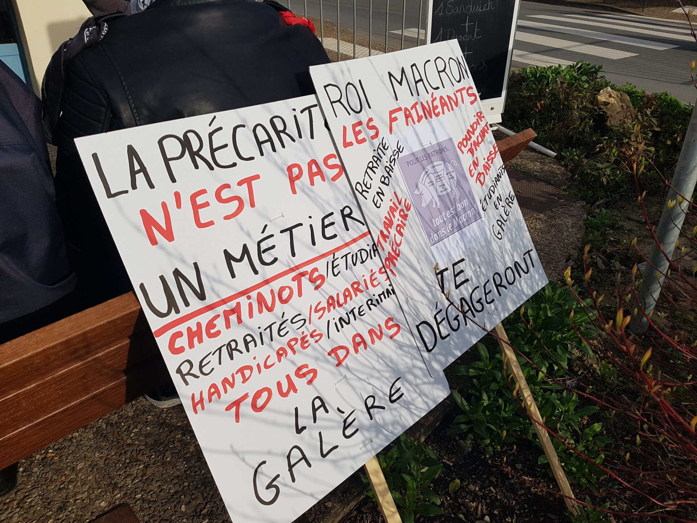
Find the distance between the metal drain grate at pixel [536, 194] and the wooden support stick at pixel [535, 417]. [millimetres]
It's about 1856 millimetres.

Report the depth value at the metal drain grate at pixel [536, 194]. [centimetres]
335.9 centimetres, roughly.

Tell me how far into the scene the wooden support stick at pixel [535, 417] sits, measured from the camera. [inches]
Estimated at 67.5 inches.

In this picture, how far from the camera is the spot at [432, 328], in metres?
Somewhere near 1.505 metres.

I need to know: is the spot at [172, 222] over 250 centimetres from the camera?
No.

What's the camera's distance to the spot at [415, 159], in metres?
1.572 metres from the camera.

